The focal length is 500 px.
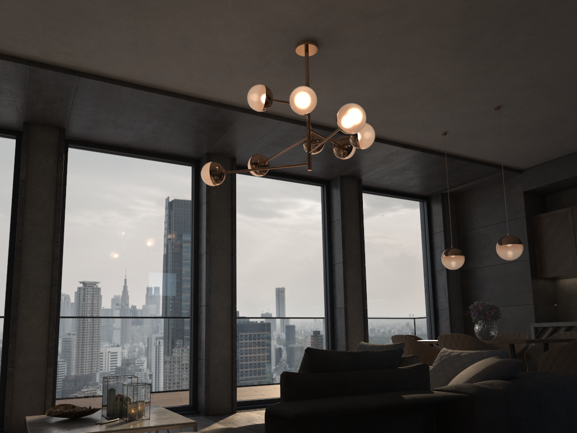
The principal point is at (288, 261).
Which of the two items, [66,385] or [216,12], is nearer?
[216,12]

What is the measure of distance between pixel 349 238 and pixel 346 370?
470cm

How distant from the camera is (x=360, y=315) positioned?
263 inches

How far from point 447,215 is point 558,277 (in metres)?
1.86

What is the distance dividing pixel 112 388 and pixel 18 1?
2.63 meters

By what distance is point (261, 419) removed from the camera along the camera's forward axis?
5.11 metres

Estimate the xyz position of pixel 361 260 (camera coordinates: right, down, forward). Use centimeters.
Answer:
(100, -3, 682)

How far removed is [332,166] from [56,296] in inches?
142

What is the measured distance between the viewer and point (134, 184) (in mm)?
5717

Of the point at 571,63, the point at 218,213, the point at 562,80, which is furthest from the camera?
the point at 218,213

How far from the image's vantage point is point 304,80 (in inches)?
172

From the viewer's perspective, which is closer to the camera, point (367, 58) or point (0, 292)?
point (367, 58)

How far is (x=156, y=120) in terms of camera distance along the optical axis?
5008 mm

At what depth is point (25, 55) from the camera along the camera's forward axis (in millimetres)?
3911

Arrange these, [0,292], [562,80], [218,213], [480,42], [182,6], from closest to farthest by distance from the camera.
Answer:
[182,6] < [480,42] < [562,80] < [0,292] < [218,213]

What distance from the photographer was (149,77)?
14.0 feet

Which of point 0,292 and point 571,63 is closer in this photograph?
point 571,63

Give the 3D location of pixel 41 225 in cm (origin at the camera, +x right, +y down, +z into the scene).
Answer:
(-245, -37, 494)

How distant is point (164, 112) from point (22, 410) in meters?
3.11

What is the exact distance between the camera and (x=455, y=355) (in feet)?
10.5

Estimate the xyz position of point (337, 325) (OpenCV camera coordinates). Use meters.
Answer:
(0.65, 0.85, 6.65)

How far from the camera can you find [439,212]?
7741 millimetres

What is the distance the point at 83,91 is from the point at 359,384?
3.71 metres
